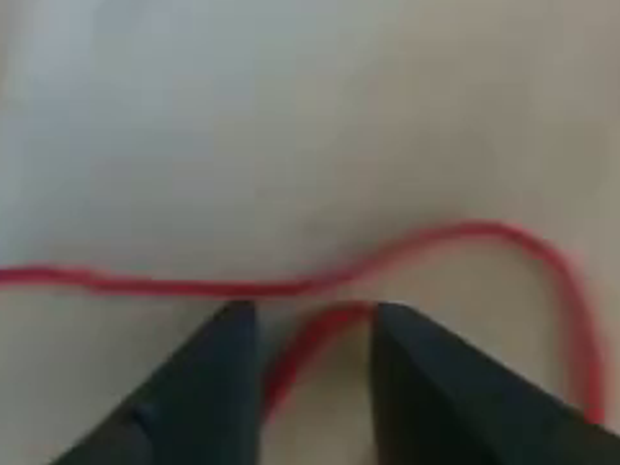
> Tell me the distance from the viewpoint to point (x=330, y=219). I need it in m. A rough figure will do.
0.09 metres
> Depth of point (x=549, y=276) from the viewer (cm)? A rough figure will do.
10 centimetres
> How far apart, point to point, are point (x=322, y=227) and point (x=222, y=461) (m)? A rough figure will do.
0.03 metres
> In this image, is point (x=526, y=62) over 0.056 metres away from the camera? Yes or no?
Yes
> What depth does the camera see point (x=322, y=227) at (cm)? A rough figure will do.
9 centimetres
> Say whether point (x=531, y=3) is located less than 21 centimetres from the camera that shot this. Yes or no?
Yes
